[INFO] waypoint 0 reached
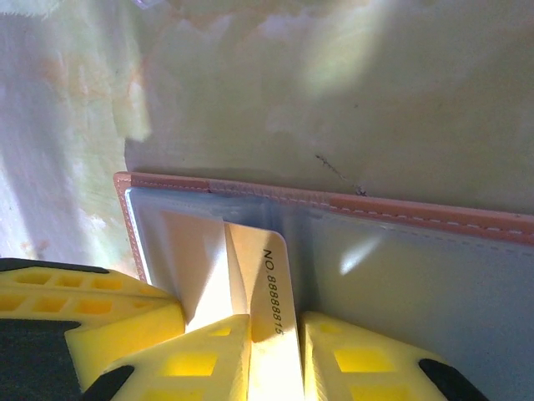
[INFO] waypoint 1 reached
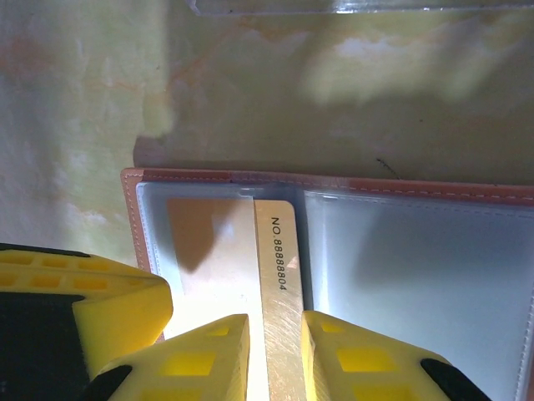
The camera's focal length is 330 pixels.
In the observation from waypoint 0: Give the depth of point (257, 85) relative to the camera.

3.2 in

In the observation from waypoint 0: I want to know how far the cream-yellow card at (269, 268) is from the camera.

3.2 in

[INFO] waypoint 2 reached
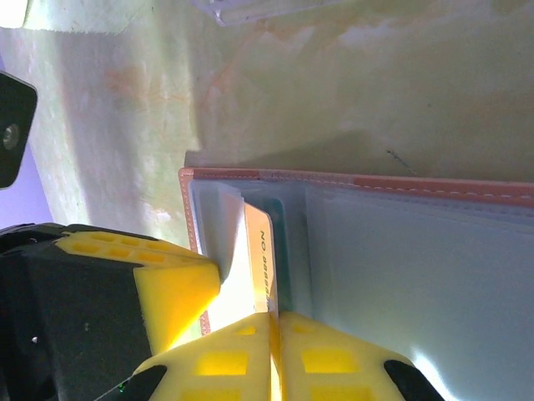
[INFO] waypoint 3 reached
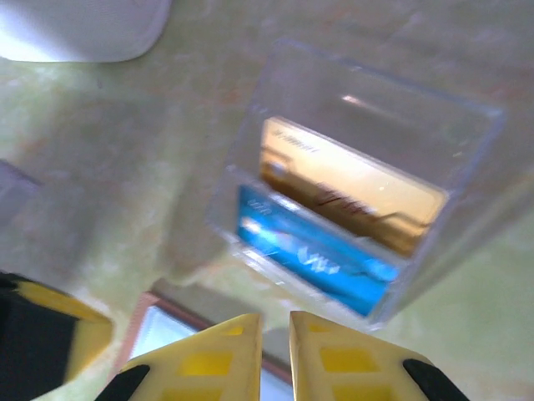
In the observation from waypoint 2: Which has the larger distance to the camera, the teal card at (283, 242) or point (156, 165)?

point (156, 165)

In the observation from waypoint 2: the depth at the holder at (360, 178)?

3.6 in

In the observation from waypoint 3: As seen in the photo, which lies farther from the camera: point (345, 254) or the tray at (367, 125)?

the tray at (367, 125)

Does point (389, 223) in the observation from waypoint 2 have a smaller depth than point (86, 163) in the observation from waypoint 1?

yes

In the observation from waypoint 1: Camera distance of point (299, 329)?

4.4 in

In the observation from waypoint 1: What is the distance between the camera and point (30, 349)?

3.3 in

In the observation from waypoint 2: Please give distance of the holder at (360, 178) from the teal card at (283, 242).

1.3 in

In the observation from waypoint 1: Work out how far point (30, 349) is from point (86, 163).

4.0 in

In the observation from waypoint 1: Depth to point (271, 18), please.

3.8 in

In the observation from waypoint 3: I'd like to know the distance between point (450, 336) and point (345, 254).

3.1 in

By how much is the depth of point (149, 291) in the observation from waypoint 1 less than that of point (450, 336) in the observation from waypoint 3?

2.3 in

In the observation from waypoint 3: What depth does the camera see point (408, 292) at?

7.1 in

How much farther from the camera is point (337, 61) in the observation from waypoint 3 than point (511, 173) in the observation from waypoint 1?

5.2 in

